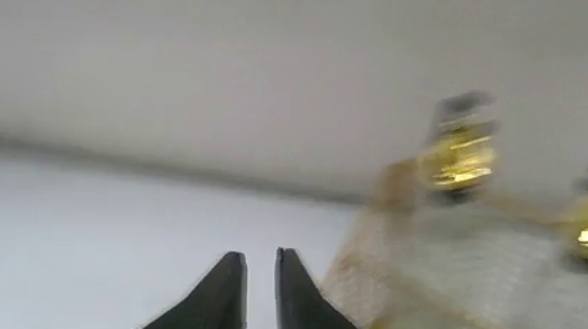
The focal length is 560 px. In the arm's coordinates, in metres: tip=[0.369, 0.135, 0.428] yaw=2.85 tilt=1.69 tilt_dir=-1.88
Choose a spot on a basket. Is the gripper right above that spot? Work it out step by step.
Basket: pixel (371, 267)
Where the gripper would land: below the picture
Offset right in the picture: about 0.041 m
Offset up in the picture: about 0.177 m
Picture right, in the arm's axes = (cos(yaw), sin(yaw)) = (cos(2.85), sin(2.85)) = (-0.958, 0.287)
Picture up, in the arm's axes = (-sin(yaw), cos(yaw)) = (-0.287, -0.958)
Move = offset right * picture right + offset up * picture up = 0.041 * (-0.958, 0.287) + 0.177 * (-0.287, -0.958) = (-0.090, -0.158) m
New position = tip + move = (0.369, 0.135) + (-0.090, -0.158) = (0.279, -0.023) m
Length of the move = sqrt((-0.090)^2 + (-0.158)^2) = 0.182 m
Lined up (within 0.02 m)? 0.182 >= 0.02, so no
